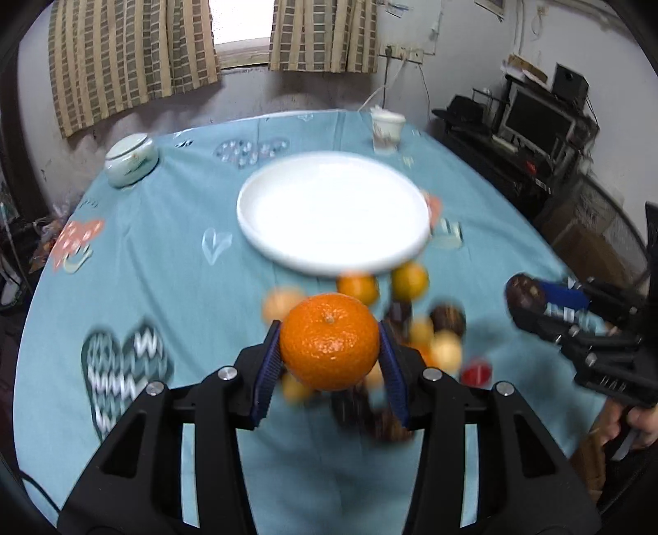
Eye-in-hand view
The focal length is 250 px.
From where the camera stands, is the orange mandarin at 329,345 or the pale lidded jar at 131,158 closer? the orange mandarin
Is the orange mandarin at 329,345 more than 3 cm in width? yep
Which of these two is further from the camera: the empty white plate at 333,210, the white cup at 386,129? the white cup
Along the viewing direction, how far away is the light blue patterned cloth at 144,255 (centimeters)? approx. 28.0 cm
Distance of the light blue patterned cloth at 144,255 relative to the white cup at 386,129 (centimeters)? approx. 48.0 cm
